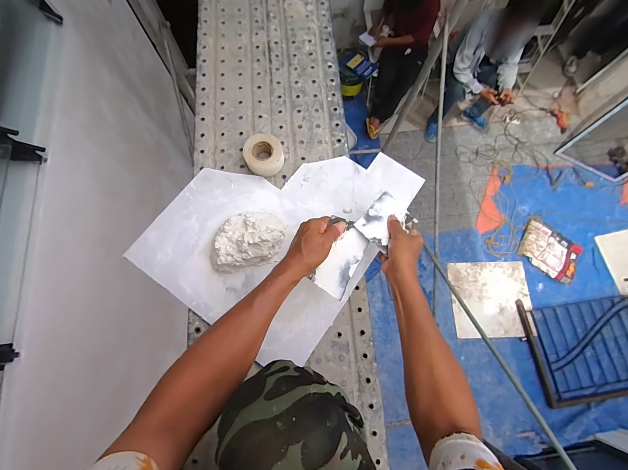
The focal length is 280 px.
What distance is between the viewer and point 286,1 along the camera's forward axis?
3.265ft

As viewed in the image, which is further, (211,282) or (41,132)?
(41,132)

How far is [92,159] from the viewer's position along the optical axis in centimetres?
125.4

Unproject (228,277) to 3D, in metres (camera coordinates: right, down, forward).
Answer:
(-0.208, 0.102, 0.669)

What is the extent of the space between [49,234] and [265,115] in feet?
2.843

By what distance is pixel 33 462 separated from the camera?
2.693 feet

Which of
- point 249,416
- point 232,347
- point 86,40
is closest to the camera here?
point 249,416

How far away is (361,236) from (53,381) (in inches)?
43.80

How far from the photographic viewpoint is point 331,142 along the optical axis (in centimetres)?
81.4

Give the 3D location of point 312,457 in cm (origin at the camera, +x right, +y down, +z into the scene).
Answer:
(-0.1, 17.8, 22.1)

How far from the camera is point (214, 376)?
0.344 m

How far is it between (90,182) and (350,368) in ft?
4.321

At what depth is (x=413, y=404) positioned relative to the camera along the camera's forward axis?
428 mm

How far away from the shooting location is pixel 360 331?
663mm

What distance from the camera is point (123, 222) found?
1.339 metres

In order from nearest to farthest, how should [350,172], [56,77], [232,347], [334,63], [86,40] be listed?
1. [232,347]
2. [350,172]
3. [334,63]
4. [56,77]
5. [86,40]

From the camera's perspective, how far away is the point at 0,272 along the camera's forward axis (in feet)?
2.584

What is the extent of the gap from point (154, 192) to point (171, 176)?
267 millimetres

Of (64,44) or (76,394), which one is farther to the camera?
(64,44)

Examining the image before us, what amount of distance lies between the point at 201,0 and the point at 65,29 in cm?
79.3

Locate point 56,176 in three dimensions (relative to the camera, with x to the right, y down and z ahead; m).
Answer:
(-0.976, -0.223, 1.047)

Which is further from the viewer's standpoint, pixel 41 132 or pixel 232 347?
pixel 41 132

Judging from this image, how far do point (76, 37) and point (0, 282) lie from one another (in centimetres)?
122.2
